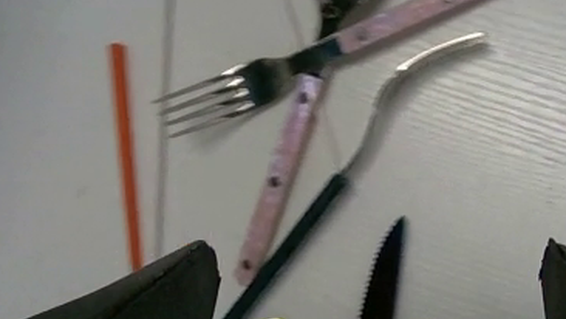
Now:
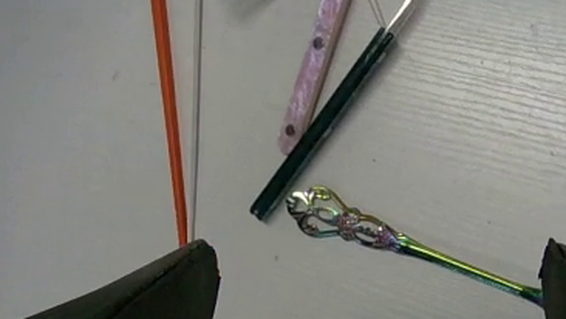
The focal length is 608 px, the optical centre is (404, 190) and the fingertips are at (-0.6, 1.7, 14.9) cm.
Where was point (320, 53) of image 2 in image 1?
[277, 191]
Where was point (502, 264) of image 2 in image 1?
out of view
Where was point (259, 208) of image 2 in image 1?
out of view
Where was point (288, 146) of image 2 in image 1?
[245, 279]
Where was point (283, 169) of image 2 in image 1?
[240, 301]
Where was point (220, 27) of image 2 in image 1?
[182, 155]
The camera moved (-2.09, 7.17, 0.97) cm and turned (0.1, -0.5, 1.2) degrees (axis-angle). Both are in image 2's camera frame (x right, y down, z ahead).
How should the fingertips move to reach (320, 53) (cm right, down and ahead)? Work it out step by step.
In image 1: (277, 191)
Lens distortion: small
Corrected for the turn = (277, 191) rotated by (-0.1, 0.5, -1.2) degrees = (283, 195)
Parallax in y = 195 - 53 = 142 px
Pixels from centre = 195 - 190 = 5 px
Depth = (focal length × move down - pixels from centre × move ahead) / parallax = (608 × 7.17 - 5 × 0.97) / 142 = (4359.36 - 4.85) / 142 = 4354.51 / 142 = 30.7 cm
Right of the camera = (x - centre x) × depth / focal length = (320 - 404) × 30.7 / 608 = -4.2 cm
Down from the camera = (y - centre y) × depth / focal length = (53 - 190) × 30.7 / 608 = -6.9 cm
From the fingertips = (right, down, depth) - fingertips = (-4.2, -6.9, 30.7) - (-0.6, 1.7, 14.9) = (-3.6, -8.6, 15.8) cm
Is that point where the fingertips would close? no
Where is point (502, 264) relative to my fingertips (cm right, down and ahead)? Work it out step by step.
In image 1: out of view, so can't triangulate
Depth ≈ 28.7 cm
Right of the camera = (x - centre x) × depth / focal length = (502 - 404) × 28.7 / 608 = 4.6 cm
Down from the camera = (y - centre y) × depth / focal length = (264 - 190) × 28.7 / 608 = 3.5 cm
From the fingertips = (right, down, depth) - fingertips = (4.6, 3.5, 28.7) - (-0.6, 1.7, 14.9) = (5.2, 1.8, 13.8) cm
Is that point where the fingertips would close? no
